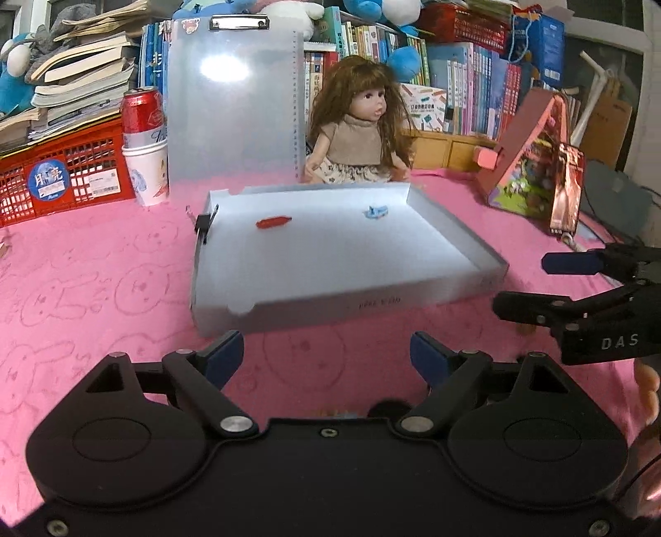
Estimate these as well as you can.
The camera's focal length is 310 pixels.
1. depth of the spot at pixel <196, 330>
Use cm.
23.1 cm.
2. For the spot at pixel <383, 58> and the spot at pixel <484, 341>, which is farther from the camera?
The spot at pixel <383, 58>.
3. Is the spot at pixel <395, 109> at less than 90 cm from the camera? Yes or no?
Yes.
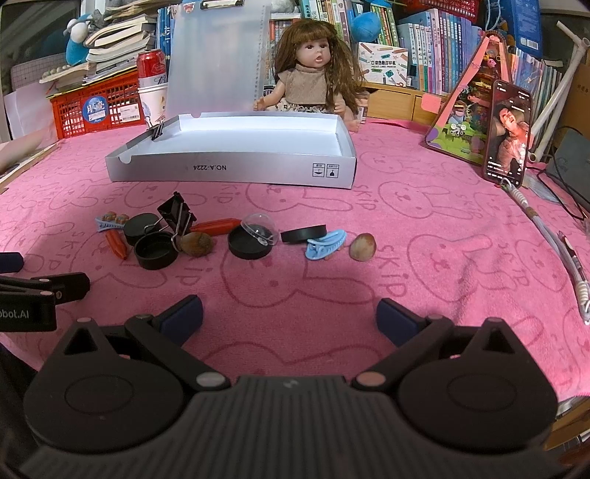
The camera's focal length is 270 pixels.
4. depth of the spot at pixel <293, 217>
Use cm.
24.1 cm.
5. For the spot at pixel <425, 307> and the spot at pixel <149, 236>, which is farther from the camera?
The spot at pixel <149, 236>.
6. Is the spot at pixel <246, 55> at less than 39 cm from the camera? Yes or no?
No.
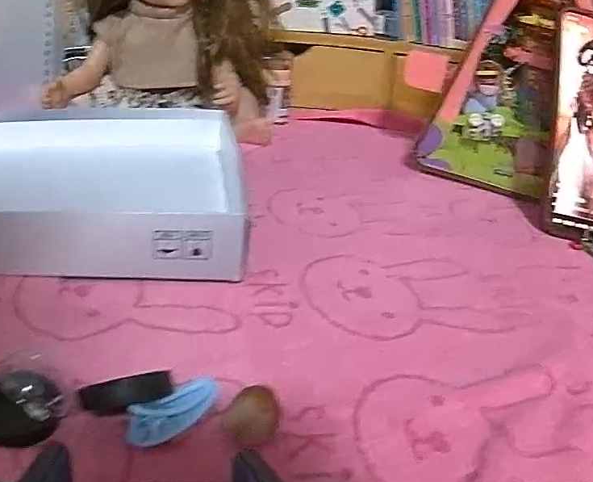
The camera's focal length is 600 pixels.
7. depth of the spot at pixel <11, 388>
Use cm.
18.0 cm.
8. For the spot at pixel <223, 10> and the spot at pixel <90, 457>, which is farther from the camera?
The spot at pixel <223, 10>.
9. Is the spot at pixel <72, 443> at less than 30 cm from the camera? Yes or no?
Yes.
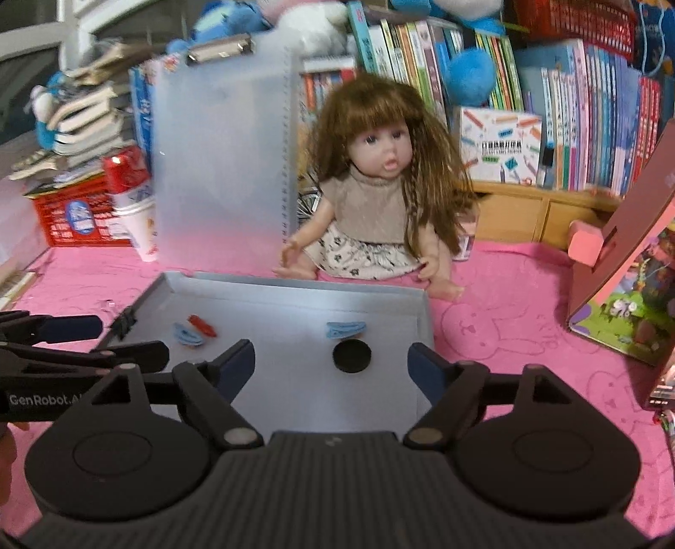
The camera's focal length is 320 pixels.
10. depth of the spot at pixel <466, 121>
Use cm.
34.2 cm.
11. For the spot at pixel <484, 38> and the spot at pixel <129, 108>, which is farther from the camera?
The spot at pixel <129, 108>.
12. Is the spot at pixel <358, 94> at less than 55 cm from the camera? Yes or no?
Yes.
